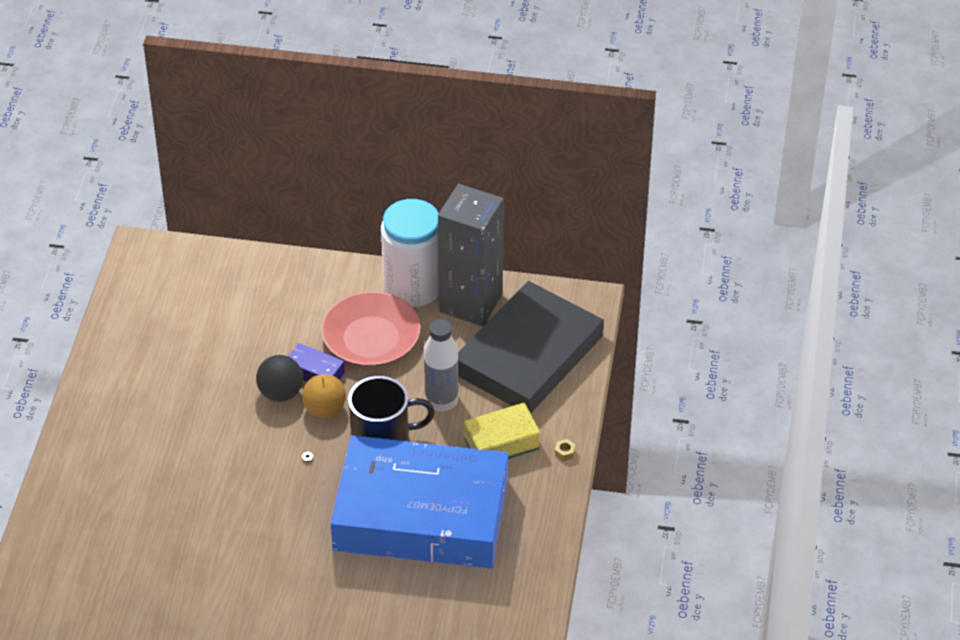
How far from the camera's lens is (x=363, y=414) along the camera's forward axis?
3.406 meters

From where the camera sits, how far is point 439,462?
10.820 ft

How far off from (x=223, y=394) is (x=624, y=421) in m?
0.983

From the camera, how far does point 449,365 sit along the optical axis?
337.0 cm

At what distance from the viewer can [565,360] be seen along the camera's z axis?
3.455 meters

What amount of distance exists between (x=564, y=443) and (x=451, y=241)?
329 mm

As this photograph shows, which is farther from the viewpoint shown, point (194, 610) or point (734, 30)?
point (734, 30)

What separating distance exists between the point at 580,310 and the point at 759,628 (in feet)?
2.980

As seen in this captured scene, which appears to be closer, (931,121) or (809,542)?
(809,542)

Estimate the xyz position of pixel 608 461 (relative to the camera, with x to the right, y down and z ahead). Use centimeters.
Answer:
(22.7, 25.0, 430.9)

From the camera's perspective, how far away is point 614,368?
4.126 metres

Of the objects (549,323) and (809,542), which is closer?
(809,542)

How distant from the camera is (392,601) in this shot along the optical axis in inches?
126.54

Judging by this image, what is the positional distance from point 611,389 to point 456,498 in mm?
953

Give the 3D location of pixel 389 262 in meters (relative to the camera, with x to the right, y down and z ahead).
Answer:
(-0.130, -0.083, 3.516)

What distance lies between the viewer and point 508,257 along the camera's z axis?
3.969 metres

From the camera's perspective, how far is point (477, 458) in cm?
330.3
